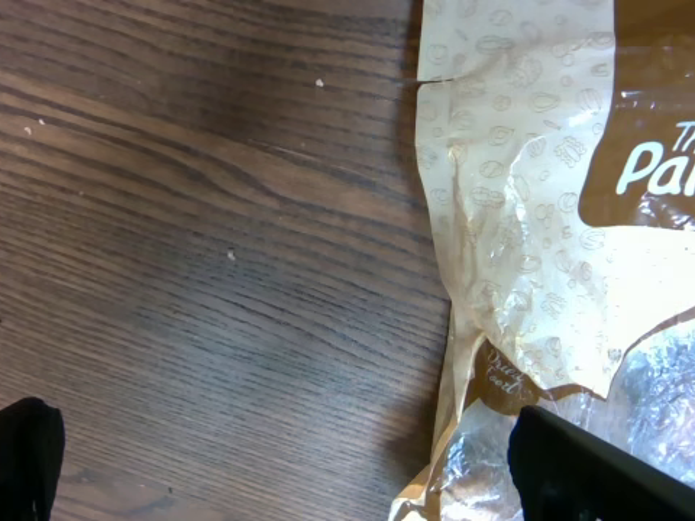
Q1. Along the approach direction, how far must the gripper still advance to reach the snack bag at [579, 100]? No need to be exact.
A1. 4 centimeters

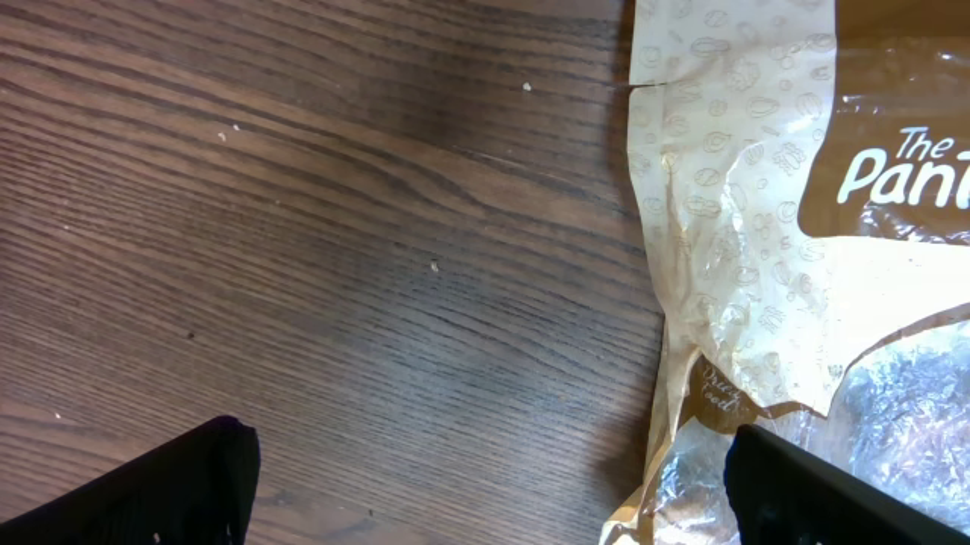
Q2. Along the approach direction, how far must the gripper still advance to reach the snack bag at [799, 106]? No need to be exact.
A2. 4 centimeters

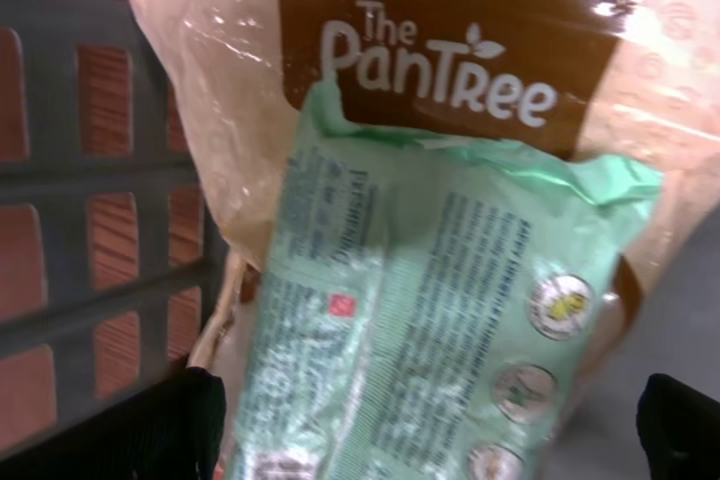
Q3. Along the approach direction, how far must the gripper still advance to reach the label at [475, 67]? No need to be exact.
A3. 3 centimeters

